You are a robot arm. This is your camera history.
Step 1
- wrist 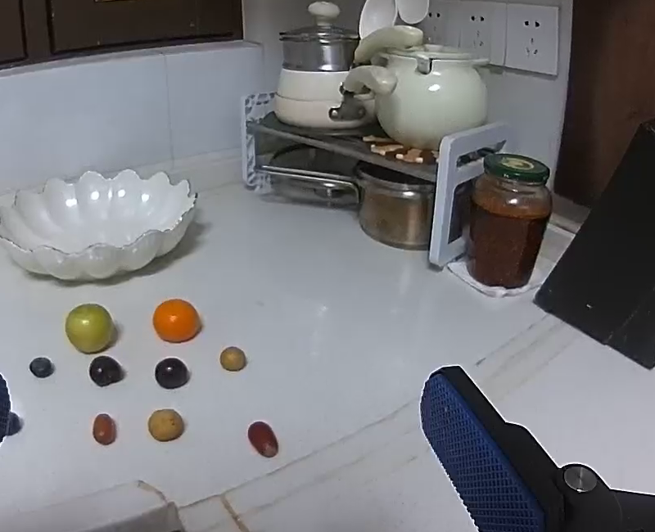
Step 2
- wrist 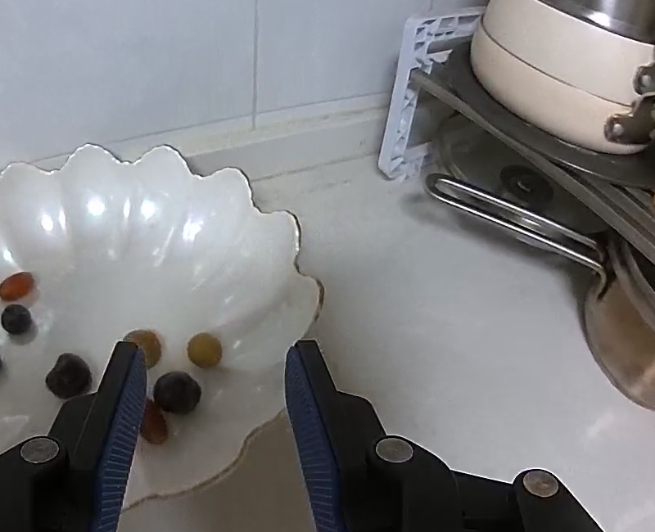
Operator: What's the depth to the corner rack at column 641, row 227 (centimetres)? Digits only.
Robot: 28.5
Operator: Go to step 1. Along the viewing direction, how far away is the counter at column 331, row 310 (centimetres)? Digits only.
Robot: 55.1
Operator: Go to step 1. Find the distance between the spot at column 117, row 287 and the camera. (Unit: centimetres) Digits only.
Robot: 56.5
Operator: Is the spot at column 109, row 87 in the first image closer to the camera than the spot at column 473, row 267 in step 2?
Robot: no
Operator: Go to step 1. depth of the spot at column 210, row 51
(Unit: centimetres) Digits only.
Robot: 77.9
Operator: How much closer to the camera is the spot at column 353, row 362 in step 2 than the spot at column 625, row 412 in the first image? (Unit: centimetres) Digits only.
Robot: 6.1
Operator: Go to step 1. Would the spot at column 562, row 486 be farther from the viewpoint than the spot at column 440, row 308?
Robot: no
